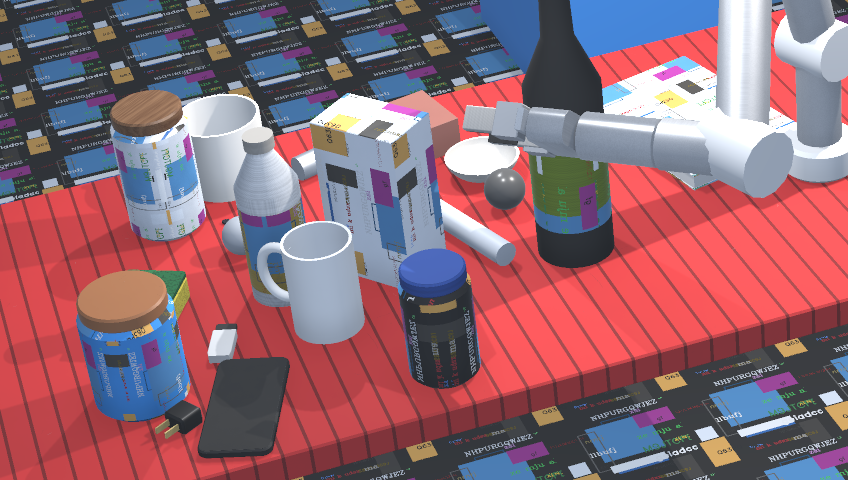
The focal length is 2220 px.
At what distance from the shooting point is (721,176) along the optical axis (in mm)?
1838

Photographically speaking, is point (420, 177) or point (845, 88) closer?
point (420, 177)

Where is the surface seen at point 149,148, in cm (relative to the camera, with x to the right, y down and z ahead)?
(-27.6, -9.2, 223.3)

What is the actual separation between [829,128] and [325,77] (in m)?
1.95

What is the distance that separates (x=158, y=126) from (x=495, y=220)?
354 mm

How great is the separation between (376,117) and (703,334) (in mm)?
372

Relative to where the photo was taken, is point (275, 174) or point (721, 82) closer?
point (721, 82)

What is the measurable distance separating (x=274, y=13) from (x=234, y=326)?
2250mm

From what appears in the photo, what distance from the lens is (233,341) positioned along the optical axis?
6.951ft

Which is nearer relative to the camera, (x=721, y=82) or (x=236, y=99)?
(x=721, y=82)

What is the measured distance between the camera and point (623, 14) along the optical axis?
3735 millimetres

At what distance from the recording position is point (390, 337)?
2.11m

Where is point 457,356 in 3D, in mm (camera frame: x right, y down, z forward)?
(30, 105, 2010)

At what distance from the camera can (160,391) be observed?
2027 mm

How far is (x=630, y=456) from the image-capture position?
10.050ft

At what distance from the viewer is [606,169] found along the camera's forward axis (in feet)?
7.03

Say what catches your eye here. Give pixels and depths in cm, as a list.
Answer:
- mug [318, 281]: 207.4 cm
- jar [157, 165]: 224.5 cm

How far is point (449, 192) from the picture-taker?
231.9 centimetres
